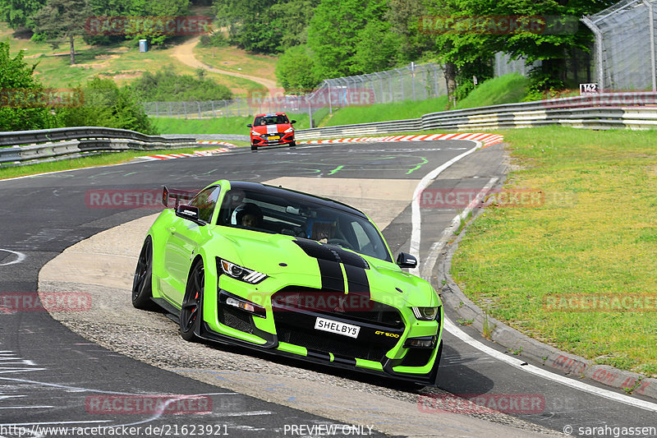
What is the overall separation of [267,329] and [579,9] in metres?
38.6

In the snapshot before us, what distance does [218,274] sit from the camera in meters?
6.31

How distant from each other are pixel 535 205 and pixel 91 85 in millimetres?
43764

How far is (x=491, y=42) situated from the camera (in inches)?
1735

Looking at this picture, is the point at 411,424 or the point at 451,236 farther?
the point at 451,236

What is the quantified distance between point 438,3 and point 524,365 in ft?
198

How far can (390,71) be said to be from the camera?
211 feet

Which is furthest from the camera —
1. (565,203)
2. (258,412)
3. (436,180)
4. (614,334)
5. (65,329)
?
(436,180)

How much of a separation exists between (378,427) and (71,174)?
800 inches

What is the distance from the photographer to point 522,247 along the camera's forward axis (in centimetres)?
1295

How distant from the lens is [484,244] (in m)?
13.6

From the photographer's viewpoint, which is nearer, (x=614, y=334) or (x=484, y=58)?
(x=614, y=334)

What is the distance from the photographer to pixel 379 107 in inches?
2805

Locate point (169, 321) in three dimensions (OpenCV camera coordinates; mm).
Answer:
(-1551, 1002, 7777)

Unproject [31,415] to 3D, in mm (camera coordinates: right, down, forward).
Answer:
(-1614, 1067, 4332)

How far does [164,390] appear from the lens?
16.4 feet

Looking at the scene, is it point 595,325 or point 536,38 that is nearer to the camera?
point 595,325

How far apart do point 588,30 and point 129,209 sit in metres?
31.4

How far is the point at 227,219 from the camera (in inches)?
297

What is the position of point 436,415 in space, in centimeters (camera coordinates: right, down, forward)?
(75, 137, 557)

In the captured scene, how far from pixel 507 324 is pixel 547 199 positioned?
8686 mm

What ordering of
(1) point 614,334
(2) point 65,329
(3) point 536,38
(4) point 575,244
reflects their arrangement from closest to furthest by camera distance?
(2) point 65,329
(1) point 614,334
(4) point 575,244
(3) point 536,38

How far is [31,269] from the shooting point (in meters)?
9.55
